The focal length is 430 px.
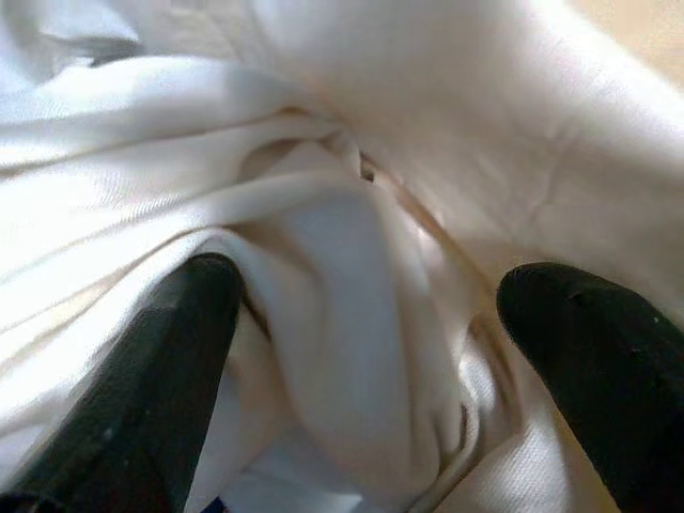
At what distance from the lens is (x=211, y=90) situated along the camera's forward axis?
110 mm

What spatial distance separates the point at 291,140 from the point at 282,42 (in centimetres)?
2.9

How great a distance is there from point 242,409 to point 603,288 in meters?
0.079

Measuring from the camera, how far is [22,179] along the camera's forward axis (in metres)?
0.094

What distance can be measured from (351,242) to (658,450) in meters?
0.070

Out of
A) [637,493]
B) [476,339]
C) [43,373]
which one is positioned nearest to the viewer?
[637,493]

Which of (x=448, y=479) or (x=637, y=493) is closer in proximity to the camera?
(x=637, y=493)

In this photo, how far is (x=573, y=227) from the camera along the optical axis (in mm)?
95

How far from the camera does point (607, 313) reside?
2.84 inches

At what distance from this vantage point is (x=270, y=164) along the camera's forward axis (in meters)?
0.115

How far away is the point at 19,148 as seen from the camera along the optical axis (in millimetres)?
94

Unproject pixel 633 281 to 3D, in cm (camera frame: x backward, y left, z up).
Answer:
(-9.1, -6.1, -0.6)

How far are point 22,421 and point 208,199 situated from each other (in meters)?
0.062

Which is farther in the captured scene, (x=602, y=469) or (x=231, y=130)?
(x=231, y=130)

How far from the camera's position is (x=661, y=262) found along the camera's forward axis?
0.086m

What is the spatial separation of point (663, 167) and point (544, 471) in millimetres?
69

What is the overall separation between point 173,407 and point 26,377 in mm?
49

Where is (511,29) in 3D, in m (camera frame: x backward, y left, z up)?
(-0.073, -0.029, 0.038)

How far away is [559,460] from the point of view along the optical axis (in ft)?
0.321

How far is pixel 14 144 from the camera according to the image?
0.308ft

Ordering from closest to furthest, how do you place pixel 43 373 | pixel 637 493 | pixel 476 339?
1. pixel 637 493
2. pixel 43 373
3. pixel 476 339

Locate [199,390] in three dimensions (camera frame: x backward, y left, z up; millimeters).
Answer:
(-72, 24, -23)
